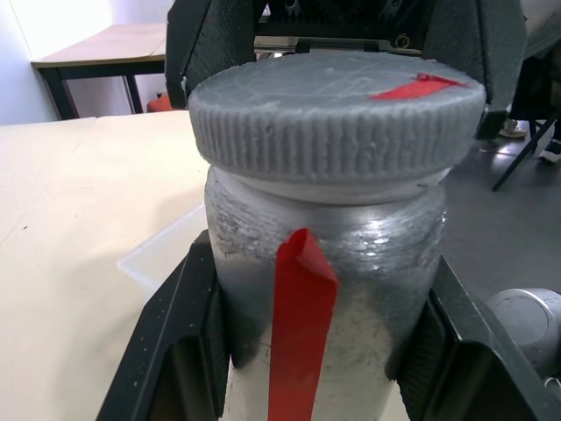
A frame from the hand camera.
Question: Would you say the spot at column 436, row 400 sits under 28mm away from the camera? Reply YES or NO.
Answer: NO

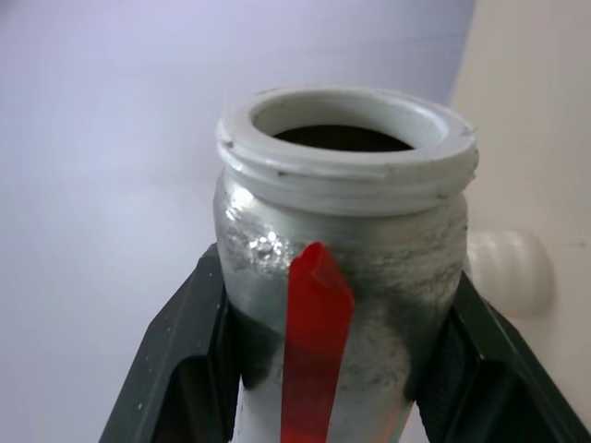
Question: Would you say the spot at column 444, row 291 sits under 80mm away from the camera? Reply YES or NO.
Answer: YES

